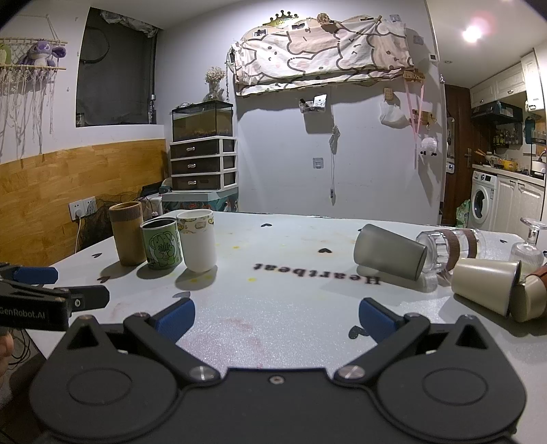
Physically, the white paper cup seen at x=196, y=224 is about 0.11 metres in length.
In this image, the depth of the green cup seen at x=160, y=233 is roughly 0.42 metres.
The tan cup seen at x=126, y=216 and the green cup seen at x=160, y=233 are 0.09 metres apart.
